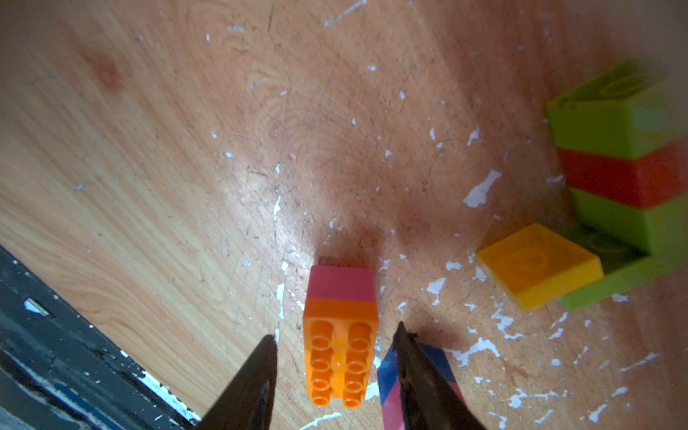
### How distant is pixel [354, 338] from pixel [536, 357]?
A. 19 inches
B. 5 inches
C. 3 inches
D. 10 inches
B. 5 inches

### How distant is pixel [436, 156] from pixel [395, 358]?
A. 2 inches
B. 1 inch
C. 4 inches
D. 3 inches
C. 4 inches

### How distant is pixel [457, 67] from pixel [583, 95]? No need to be exact.
2 inches.

### Compared with pixel [536, 357], is pixel [436, 156] closer to the camera?
A. Yes
B. No
A. Yes

### distance from camera to pixel [395, 358]?
A. 6 inches
B. 3 inches
A. 6 inches

### Looking at this photo, what's the depth of pixel [354, 338]?
A. 6 inches
B. 13 inches
C. 9 inches
D. 4 inches
D. 4 inches

